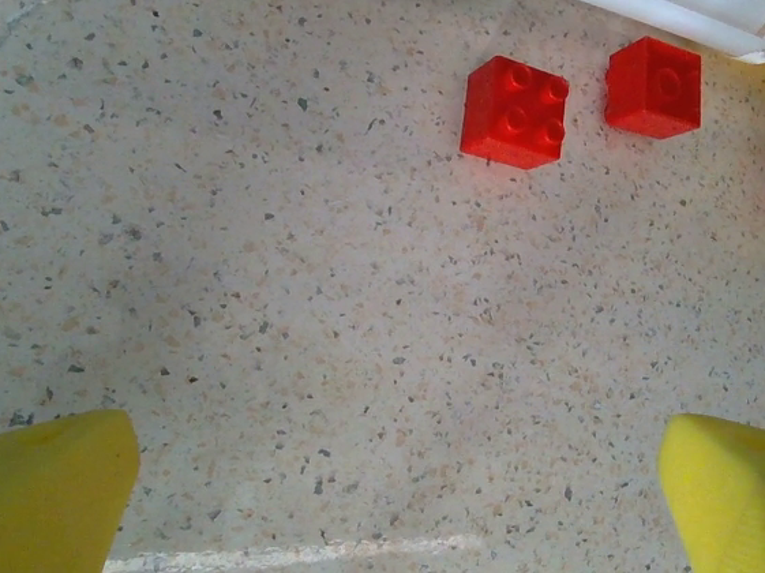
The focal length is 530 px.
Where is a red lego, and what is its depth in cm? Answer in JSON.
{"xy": [514, 105], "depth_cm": 18.4}
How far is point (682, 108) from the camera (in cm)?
21.2
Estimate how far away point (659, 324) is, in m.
0.229
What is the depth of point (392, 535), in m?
0.176
